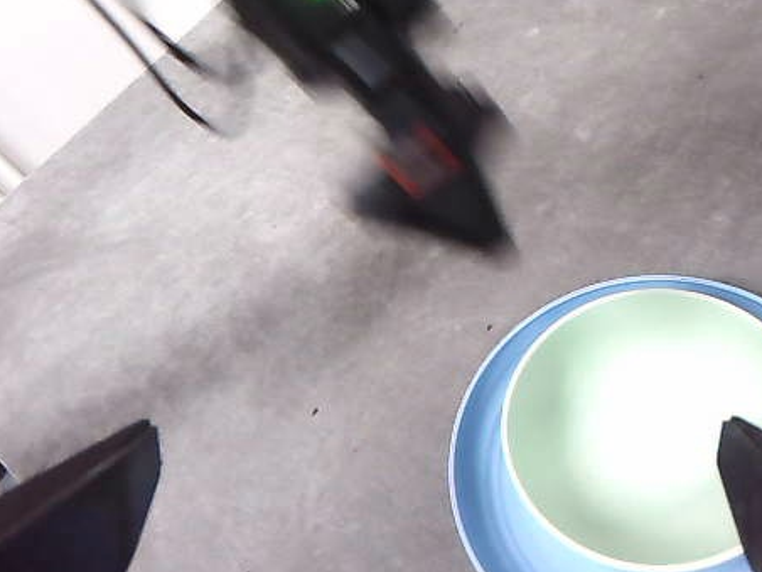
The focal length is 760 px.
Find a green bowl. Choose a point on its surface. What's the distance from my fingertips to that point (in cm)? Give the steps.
Where the fingertips would meet: at (444, 443), depth ≈ 12.3 cm
Green bowl: at (617, 402), depth ≈ 40.8 cm
Ahead = object depth - fingertip depth = 40.8 - 12.3 = 28.5 cm
Right of the fingertips ≈ 9.5 cm
Down from the fingertips ≈ 4.6 cm
Distance = sqrt(ahead^2 + right^2 + down^2) = sqrt(28.5^2 + 9.5^2 + 4.6^2) = 30.4 cm
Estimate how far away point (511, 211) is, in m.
0.52
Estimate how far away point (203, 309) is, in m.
0.57
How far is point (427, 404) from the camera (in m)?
0.45
